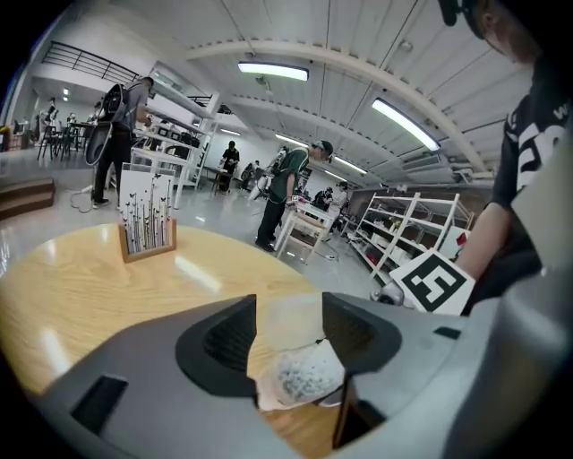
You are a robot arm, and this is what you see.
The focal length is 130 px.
foreground pick, the spot at pixel (353, 117) vs the spot at pixel (206, 194):
spot at pixel (353, 117)
the spot at pixel (222, 225) observed depth (cm):
202
the spot at pixel (275, 117) vs the spot at pixel (306, 174) farther:
spot at pixel (306, 174)
larger camera distance the spot at pixel (301, 116) or the spot at pixel (299, 156):
spot at pixel (301, 116)
